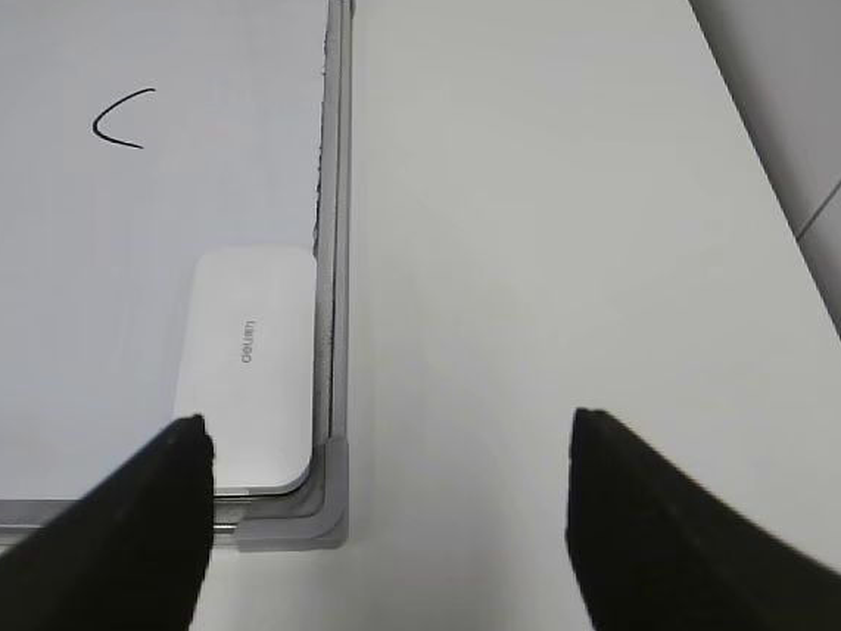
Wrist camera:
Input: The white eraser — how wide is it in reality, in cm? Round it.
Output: 6 centimetres
